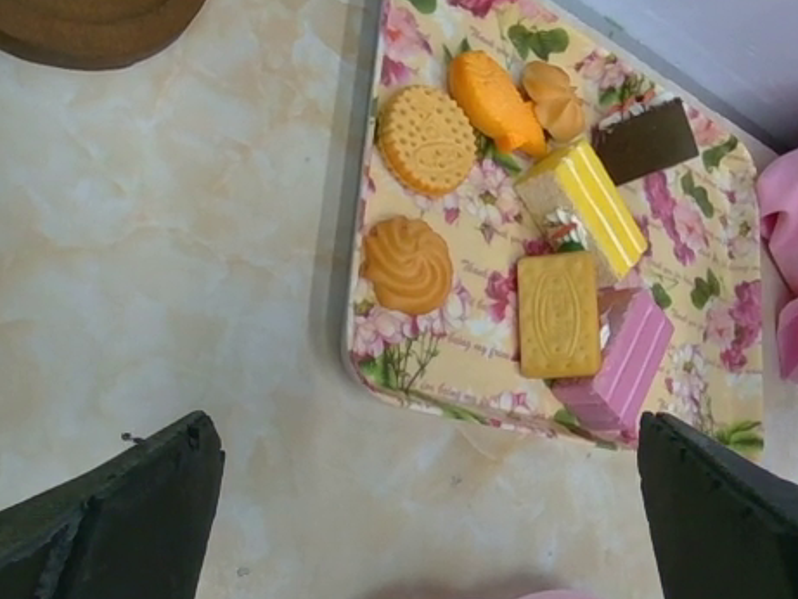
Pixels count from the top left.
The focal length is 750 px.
What 3D move in camera directions (left/right, up/down, forward/back) takes the swirl cookie seen at (407, 257) to the position of the rectangular biscuit seen at (554, 277)? [centimeters]
right: 6.6, down: 0.5 and forward: 4.2

To get to the swirl cookie in this view, which way must the yellow cake slice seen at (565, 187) slide, left or right?
left

Should the yellow cake slice go down or up in the frame in order to reach the rectangular biscuit?
down

